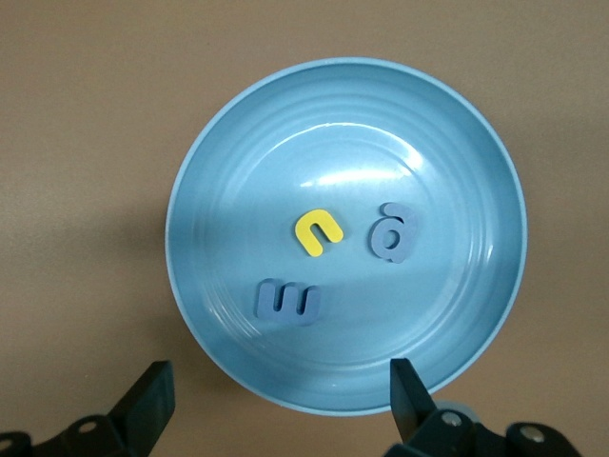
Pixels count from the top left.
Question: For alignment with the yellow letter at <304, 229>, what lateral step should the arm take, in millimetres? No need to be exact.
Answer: Right 10 mm.

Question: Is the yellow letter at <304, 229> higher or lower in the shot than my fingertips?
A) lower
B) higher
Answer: B

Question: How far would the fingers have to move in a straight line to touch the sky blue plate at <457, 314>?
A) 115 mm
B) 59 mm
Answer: A

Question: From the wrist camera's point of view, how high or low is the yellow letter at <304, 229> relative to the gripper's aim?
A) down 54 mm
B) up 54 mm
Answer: B

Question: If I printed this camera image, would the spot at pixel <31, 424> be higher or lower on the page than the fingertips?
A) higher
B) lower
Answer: B

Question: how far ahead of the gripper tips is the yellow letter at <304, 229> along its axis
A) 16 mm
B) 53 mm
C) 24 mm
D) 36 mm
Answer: B

